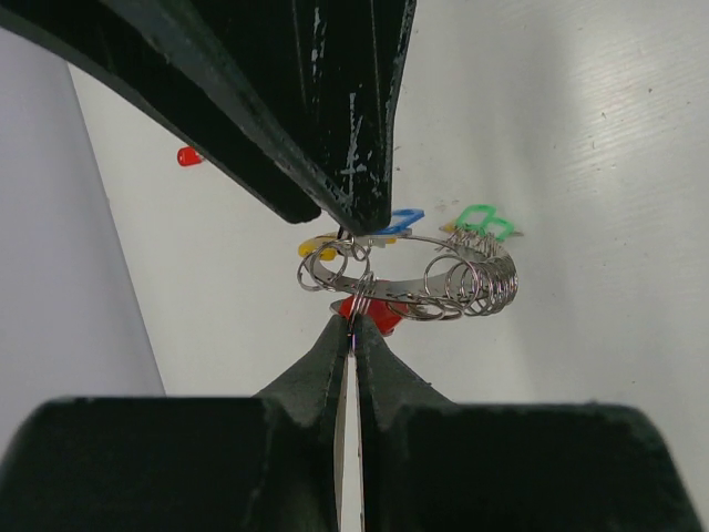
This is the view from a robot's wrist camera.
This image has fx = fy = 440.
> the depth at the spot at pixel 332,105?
9.7 centimetres
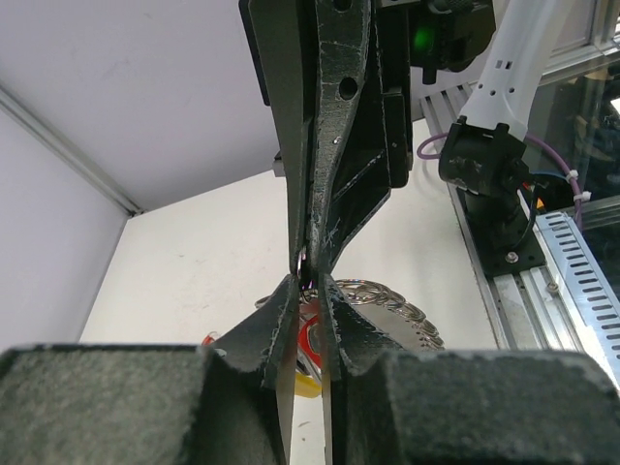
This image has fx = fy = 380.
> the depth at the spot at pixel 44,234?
72.8 centimetres
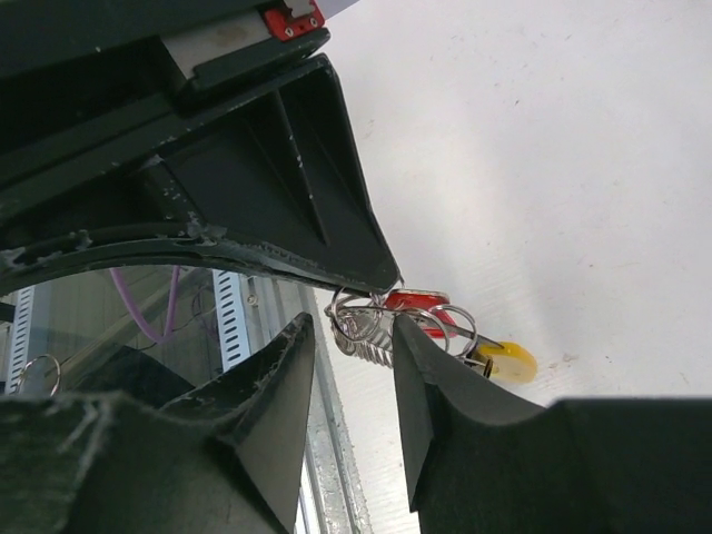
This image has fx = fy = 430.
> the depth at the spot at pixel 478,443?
4.5 centimetres
